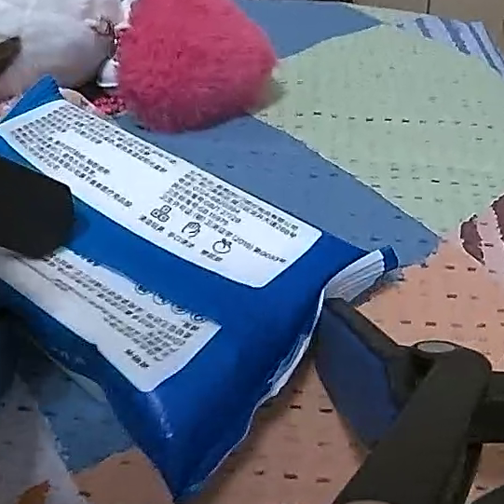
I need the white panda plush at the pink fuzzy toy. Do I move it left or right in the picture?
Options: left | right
right
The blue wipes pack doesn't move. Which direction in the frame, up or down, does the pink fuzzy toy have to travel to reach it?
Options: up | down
down
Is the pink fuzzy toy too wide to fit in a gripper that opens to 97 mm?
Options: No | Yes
No
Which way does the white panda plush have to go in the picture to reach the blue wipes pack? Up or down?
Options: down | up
down
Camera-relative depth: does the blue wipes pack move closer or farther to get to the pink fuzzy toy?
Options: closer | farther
farther
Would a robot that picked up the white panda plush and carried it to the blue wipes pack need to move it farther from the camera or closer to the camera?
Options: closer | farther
closer
